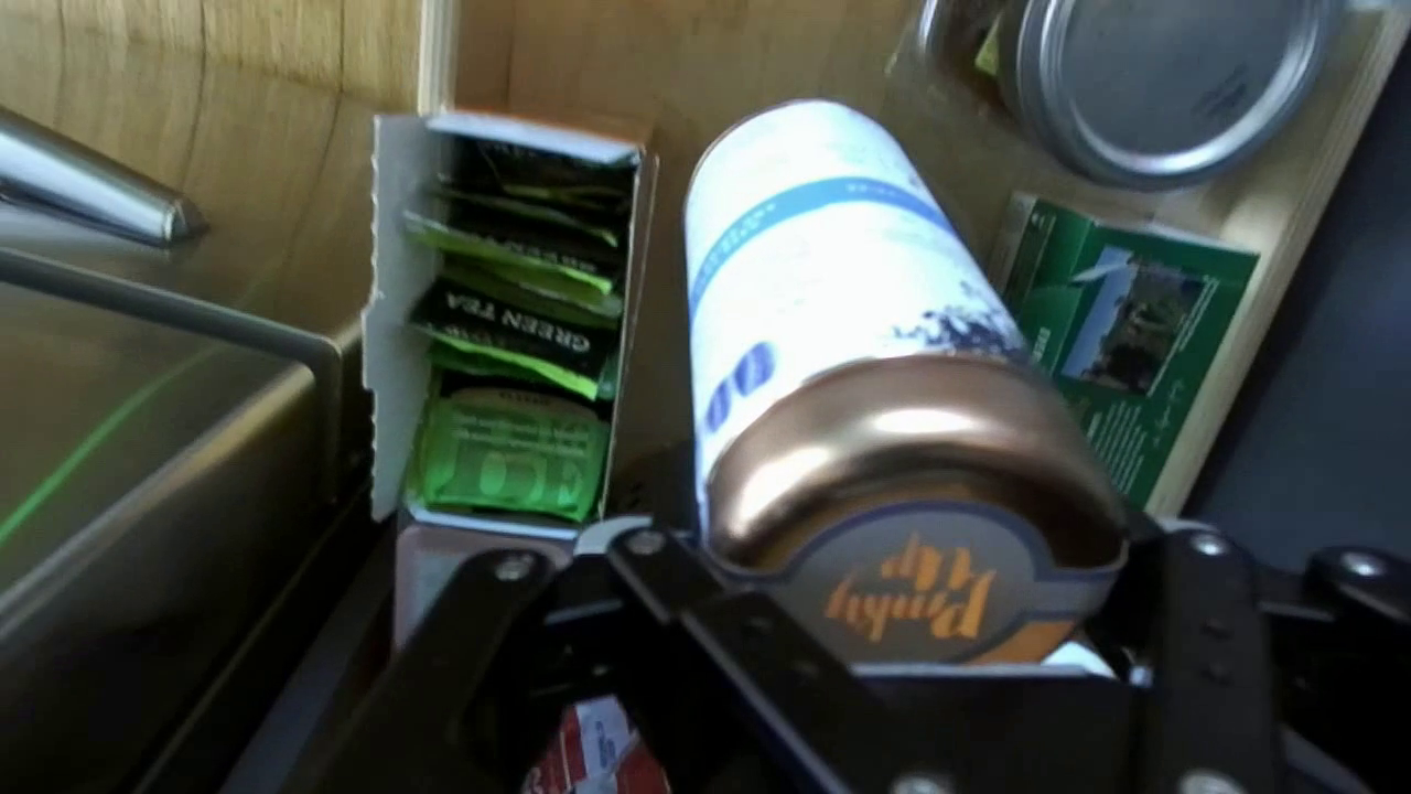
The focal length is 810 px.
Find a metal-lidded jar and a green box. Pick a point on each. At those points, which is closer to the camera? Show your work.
Metal-lidded jar: at (908, 500), depth: about 11.1 cm
Green box: at (1124, 293), depth: about 30.7 cm
Compare the depths: 11.1 < 30.7
Answer: metal-lidded jar
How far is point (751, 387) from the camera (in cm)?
12.8
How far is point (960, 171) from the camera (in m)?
0.35
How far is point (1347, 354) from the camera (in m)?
0.29
